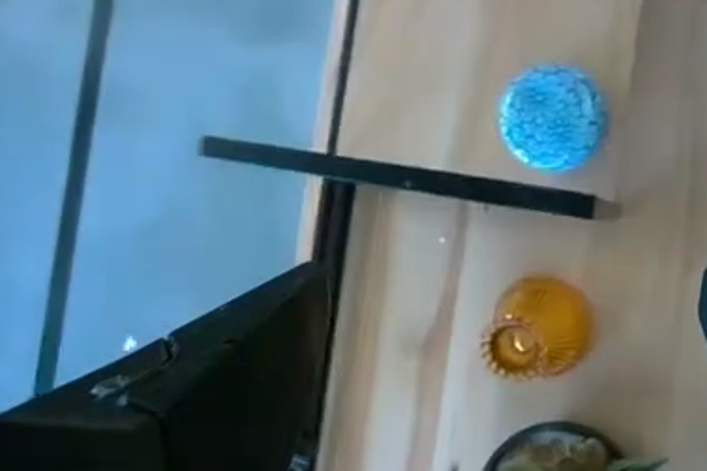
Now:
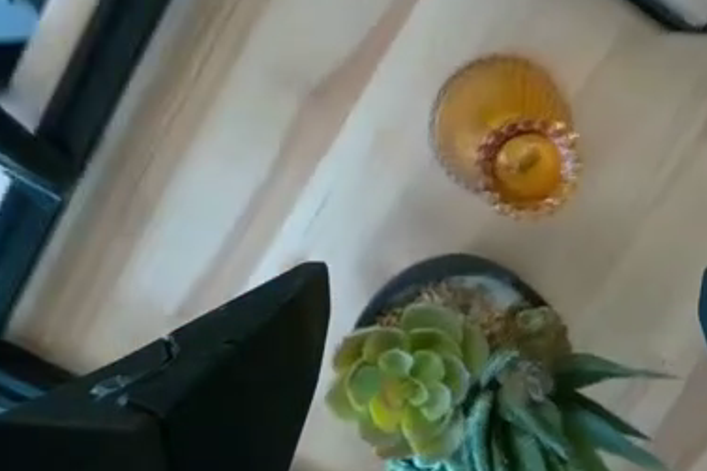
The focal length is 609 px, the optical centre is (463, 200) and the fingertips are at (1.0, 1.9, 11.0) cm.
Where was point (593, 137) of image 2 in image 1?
[607, 305]
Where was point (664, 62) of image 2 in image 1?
[631, 235]
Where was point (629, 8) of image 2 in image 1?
[585, 219]
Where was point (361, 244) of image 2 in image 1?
[486, 441]
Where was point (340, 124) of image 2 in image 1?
[445, 364]
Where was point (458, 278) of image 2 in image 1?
[537, 438]
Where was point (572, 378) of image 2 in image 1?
out of view
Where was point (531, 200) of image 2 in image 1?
[536, 365]
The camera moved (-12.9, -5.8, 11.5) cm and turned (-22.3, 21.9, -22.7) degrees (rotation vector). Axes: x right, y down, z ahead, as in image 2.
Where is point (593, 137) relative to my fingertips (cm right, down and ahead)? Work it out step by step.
In image 1: (607, 305)
Lens distortion: small
Without the rotation = (607, 305) rotated by (22.3, -21.9, 22.7) degrees = (370, 69)
Disparity in x = 370 − 593 = -223 px
Pixels from centre = 370 − 463 = -93 px
Depth = (focal length × move right − pixels from centre × move ahead) ÷ disparity = (609 × (-12.9) − (-93) × 11.5) ÷ (-223) = (-7856.1 − (-1069.5)) ÷ (-223) = -6786.6 ÷ (-223) = 30.4 cm
Right of the camera = (x − centre x) × depth ÷ focal length = (593 − 463) × 30.4 ÷ 609 = 6.5 cm
Down from the camera = (y − centre y) × depth ÷ focal length = (137 − 200) × 30.4 ÷ 609 = -3.1 cm
From the fingertips = (right, down, depth) − fingertips = (6.5, -3.1, 30.4) − (1.0, 1.9, 11.0) = (5.5, -5.0, 19.4) cm
Would closing now pinch that exact spot? no
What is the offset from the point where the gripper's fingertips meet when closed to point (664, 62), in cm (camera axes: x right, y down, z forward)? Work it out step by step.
In image 1: (631, 235)
Lens distortion: small
Without the rotation = (631, 235) rotated by (22.3, -21.9, 22.7) degrees = (420, 14)
Disparity in x = 420 − 664 = -244 px
Pixels from centre = 420 − 463 = -43 px
Depth = (focal length × move right − pixels from centre × move ahead) ÷ disparity = (609 × (-12.9) − (-43) × 11.5) ÷ (-244) = (-7856.1 − (-494.5)) ÷ (-244) = -7361.6 ÷ (-244) = 30.2 cm
Right of the camera = (x − centre x) × depth ÷ focal length = (664 − 463) × 30.2 ÷ 609 = 10.0 cm
Down from the camera = (y − centre y) × depth ÷ focal length = (62 − 200) × 30.2 ÷ 609 = -6.8 cm
From the fingertips = (right, down, depth) − fingertips = (10.0, -6.8, 30.2) − (1.0, 1.9, 11.0) = (9.0, -8.7, 19.2) cm
Would closing now pinch that exact spot? no
